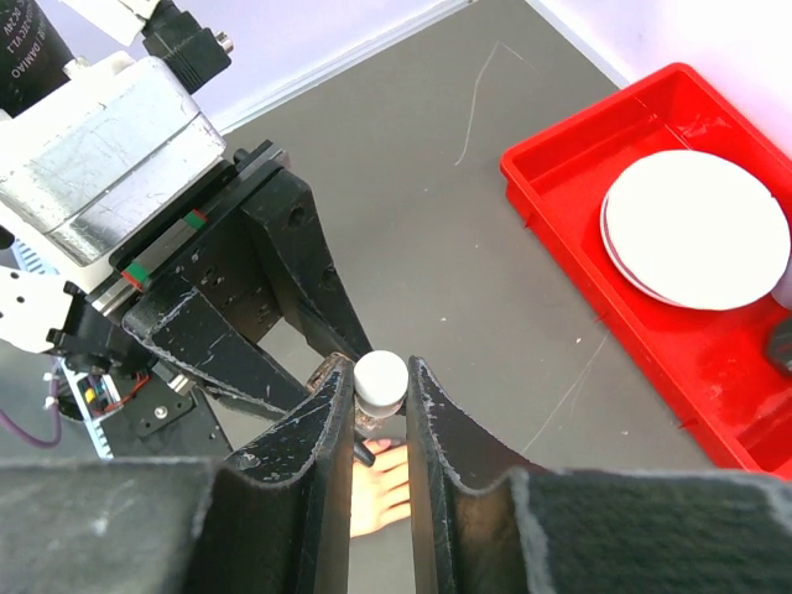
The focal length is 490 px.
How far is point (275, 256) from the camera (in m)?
0.169
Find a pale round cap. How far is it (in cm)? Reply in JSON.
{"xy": [380, 371], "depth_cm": 13.3}
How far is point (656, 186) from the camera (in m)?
0.593
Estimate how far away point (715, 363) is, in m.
0.555
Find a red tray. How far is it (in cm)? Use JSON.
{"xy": [702, 359], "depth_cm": 55.6}
